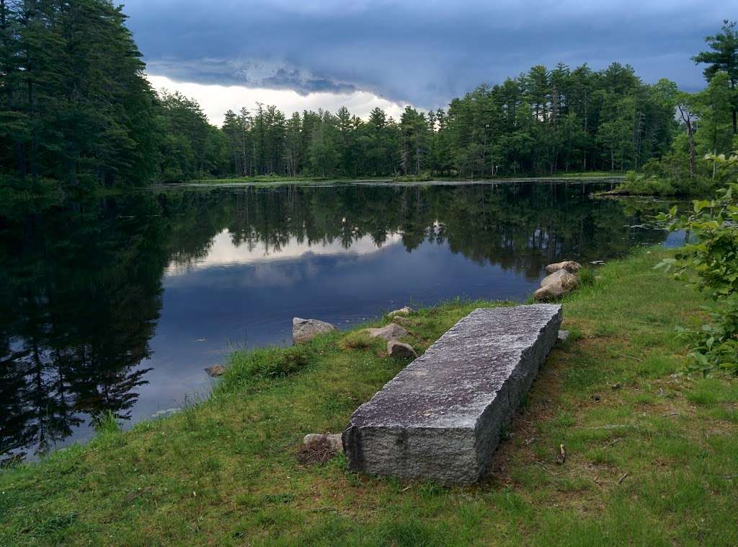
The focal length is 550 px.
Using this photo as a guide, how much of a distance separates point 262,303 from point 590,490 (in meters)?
13.7

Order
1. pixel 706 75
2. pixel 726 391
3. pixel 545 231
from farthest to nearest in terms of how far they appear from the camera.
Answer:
1. pixel 706 75
2. pixel 545 231
3. pixel 726 391

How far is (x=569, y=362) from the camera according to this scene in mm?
8844

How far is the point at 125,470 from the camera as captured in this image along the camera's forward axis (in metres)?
6.34

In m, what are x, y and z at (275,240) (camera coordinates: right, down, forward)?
(-5.30, -1.86, 31.12)

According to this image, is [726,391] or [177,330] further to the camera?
[177,330]

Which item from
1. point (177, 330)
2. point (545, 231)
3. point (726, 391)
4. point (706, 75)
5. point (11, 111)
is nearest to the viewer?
point (726, 391)

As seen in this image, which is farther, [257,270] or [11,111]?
[11,111]

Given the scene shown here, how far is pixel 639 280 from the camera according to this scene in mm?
15125

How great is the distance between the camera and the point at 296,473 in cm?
592

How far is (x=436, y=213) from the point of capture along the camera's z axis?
1694 inches

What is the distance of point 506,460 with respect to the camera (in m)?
5.80

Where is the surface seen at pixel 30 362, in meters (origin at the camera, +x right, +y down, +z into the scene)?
(-7.66, 2.02, 12.40)

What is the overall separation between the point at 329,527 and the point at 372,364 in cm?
487

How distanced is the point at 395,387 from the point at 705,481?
3197 millimetres

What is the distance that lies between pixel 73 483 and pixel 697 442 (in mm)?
6941

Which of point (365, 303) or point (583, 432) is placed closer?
point (583, 432)

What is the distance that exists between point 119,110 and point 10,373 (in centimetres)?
5894

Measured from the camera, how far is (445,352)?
7.78m

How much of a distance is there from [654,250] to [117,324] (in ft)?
62.9

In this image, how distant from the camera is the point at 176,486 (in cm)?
579

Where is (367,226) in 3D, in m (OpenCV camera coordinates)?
(-0.07, -3.15, 36.50)

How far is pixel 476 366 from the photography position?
6.94 metres
